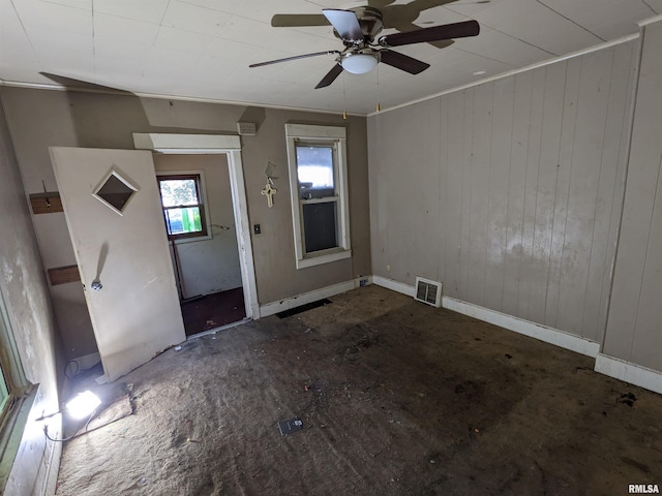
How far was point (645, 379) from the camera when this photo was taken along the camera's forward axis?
233 centimetres

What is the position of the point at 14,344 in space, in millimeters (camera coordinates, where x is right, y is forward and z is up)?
(-1681, 1658, -514)

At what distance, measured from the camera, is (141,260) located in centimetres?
298

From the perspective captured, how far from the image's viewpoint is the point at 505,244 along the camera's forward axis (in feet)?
10.7

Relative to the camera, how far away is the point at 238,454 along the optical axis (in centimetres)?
201

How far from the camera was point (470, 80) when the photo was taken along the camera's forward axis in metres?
3.10

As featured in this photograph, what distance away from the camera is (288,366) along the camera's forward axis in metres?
2.93

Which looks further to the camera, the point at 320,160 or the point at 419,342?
the point at 320,160

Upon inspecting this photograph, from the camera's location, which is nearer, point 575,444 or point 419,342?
point 575,444

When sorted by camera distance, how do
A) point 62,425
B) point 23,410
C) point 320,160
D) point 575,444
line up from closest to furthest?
point 23,410 < point 575,444 < point 62,425 < point 320,160

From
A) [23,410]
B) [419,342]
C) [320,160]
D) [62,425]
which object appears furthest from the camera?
[320,160]

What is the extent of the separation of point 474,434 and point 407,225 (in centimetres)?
271

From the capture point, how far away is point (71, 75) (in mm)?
2455

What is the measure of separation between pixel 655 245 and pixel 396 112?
9.71 ft

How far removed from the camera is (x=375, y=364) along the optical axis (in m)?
2.87

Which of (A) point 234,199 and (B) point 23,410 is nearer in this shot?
(B) point 23,410

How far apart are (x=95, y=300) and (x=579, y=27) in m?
4.21

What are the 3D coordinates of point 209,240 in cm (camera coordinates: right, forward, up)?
(-193, 494, 12)

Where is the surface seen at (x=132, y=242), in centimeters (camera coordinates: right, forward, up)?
(-185, 292, 5)

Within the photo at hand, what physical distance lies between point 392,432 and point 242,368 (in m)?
1.51

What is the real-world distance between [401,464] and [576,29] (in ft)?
9.91

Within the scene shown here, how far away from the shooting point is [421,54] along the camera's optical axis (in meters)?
2.33

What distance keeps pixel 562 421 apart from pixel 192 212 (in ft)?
16.2
